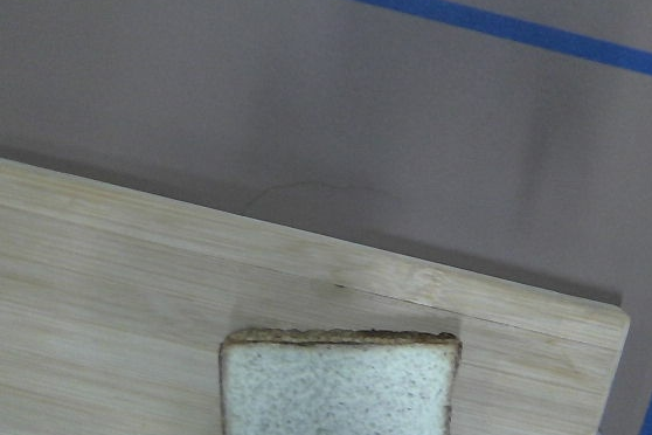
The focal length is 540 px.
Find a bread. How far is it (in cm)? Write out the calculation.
Location: (335, 414)
Endpoints: (223, 413), (449, 413)
Apparent size = 449 − 223 = 226 px
Physical size ≈ 10.3 cm
Distance from the camera = focal length × physical size ÷ apparent size = 540 × 10.3 ÷ 226 = 24.6 cm
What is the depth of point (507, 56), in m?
0.253
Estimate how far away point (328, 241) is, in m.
0.251
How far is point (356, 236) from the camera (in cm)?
26.5
